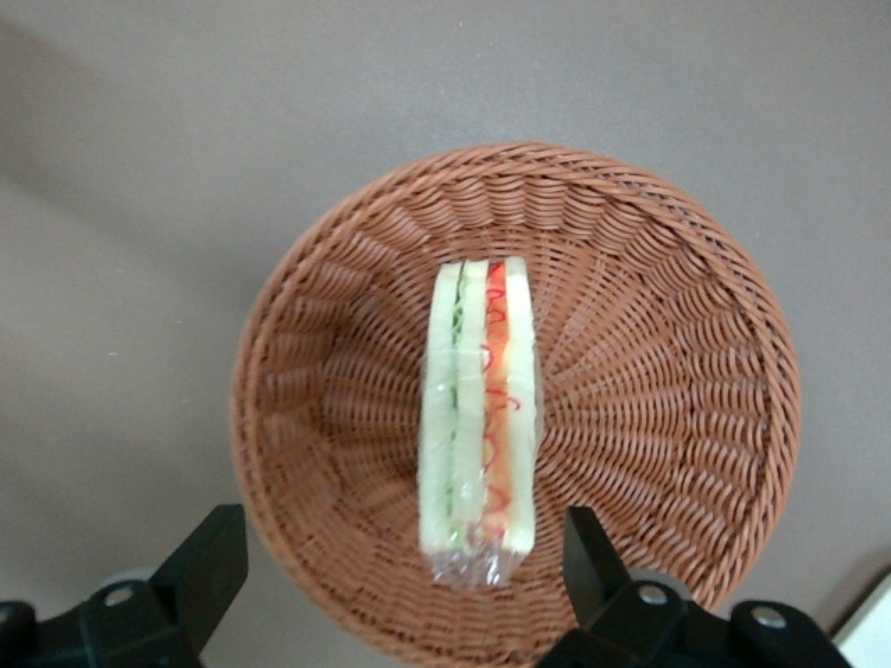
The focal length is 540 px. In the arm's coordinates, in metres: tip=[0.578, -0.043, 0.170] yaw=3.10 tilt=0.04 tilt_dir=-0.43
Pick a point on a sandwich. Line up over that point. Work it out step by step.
Sandwich: pixel (481, 419)
Going straight down, the gripper lands at: (425, 443)
Gap right in the picture ≈ 0.023 m
Gap up in the picture ≈ 0.010 m
Picture right, in the arm's axes = (cos(yaw), sin(yaw)) = (cos(3.10), sin(3.10)) = (-0.999, 0.042)
Picture up, in the arm's axes = (-sin(yaw), cos(yaw)) = (-0.042, -0.999)
Move = gap right × picture right + gap up × picture up = 0.023 × (-0.999, 0.042) + 0.010 × (-0.042, -0.999) = (-0.023, -0.009) m
Goal = tip + move = (0.578, -0.043) + (-0.023, -0.009) = (0.555, -0.052) m
Distance to move = √((-0.023)² + (-0.009)²) = 0.025 m
Lined up before moving (within 0.02 m)? 0.025 ≥ 0.02, so no
